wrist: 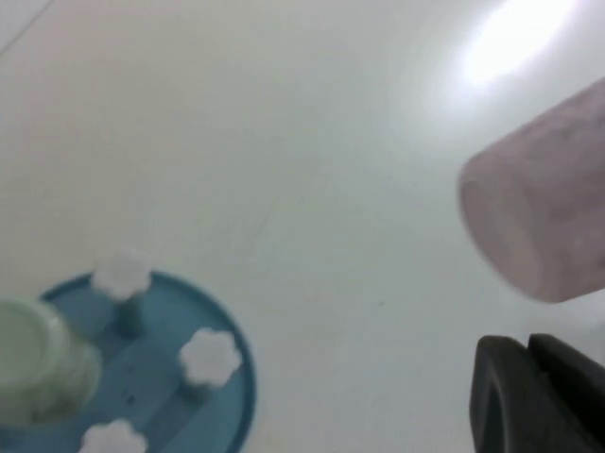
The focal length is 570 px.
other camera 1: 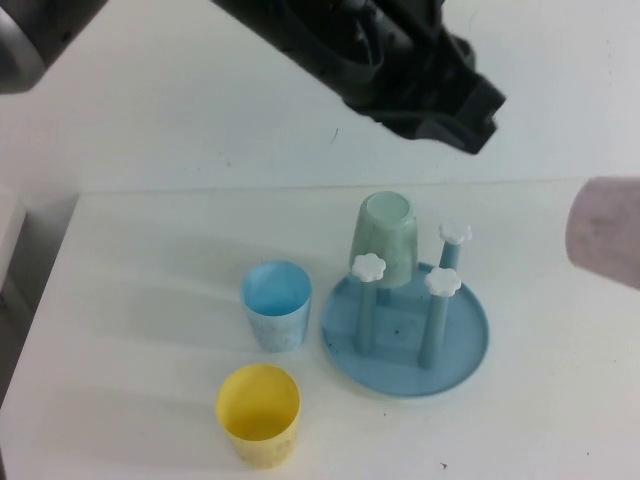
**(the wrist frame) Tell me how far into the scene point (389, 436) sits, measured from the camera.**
18.7 inches, roughly.

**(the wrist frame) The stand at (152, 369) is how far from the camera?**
I'd estimate 18.0 inches.

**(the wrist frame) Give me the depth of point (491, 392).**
I'd estimate 3.9 inches.

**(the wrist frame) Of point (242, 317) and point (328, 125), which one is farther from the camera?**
I think point (328, 125).

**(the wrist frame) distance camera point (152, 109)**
Around 22.0 inches.

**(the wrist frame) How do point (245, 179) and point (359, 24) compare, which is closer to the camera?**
Should be point (245, 179).

